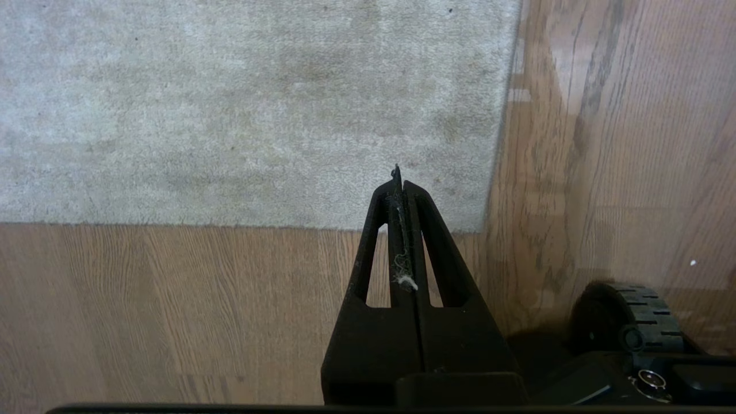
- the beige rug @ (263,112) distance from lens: 17.9 inches
